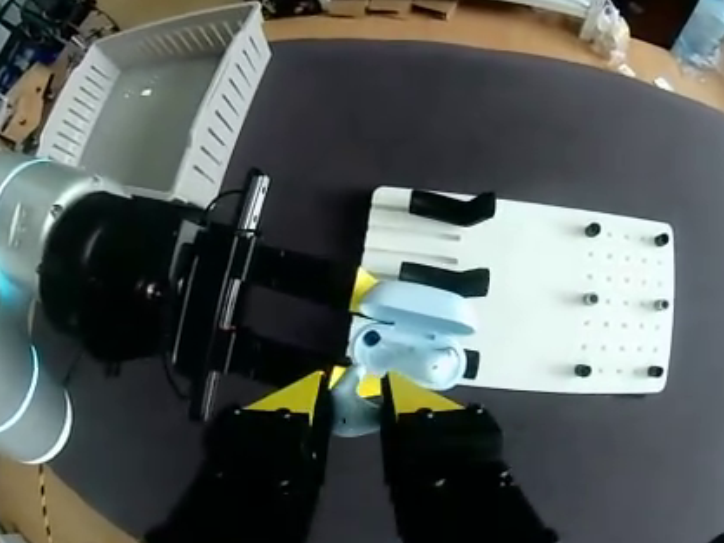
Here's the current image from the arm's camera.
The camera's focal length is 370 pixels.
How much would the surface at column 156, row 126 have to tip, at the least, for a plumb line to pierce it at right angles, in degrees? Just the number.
1

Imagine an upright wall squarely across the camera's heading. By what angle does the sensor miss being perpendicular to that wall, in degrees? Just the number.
14

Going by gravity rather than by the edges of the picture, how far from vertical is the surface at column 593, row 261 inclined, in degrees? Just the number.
89

